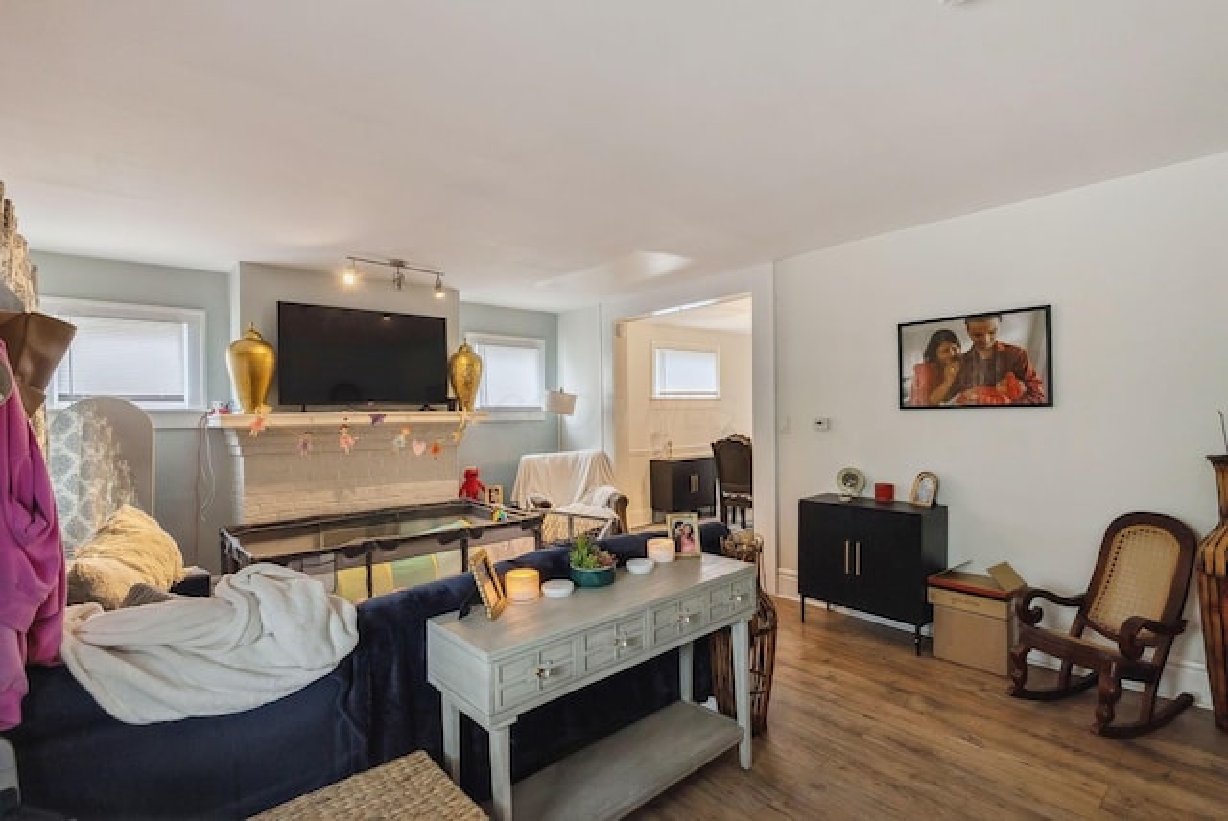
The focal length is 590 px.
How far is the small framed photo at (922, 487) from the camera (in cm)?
336.1
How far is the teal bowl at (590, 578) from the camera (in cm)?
195.7
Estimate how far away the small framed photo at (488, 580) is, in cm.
172.8
